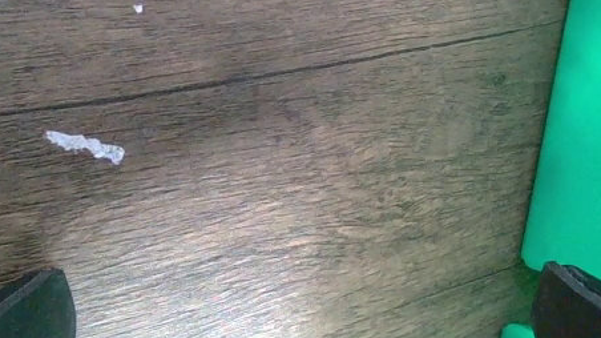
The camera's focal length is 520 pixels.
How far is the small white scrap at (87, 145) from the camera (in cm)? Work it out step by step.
Physical size: about 1.5 cm
Opposite edges: (45, 133), (123, 156)
Size in pixels = sqrt((123 - 45)^2 + (156 - 133)^2) = 81 px
Depth = focal length * physical size / size in pixels = 520 * 1.5 / 81 = 9.6 cm
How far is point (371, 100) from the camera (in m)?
0.14
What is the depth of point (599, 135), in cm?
15.8
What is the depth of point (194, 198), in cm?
11.3
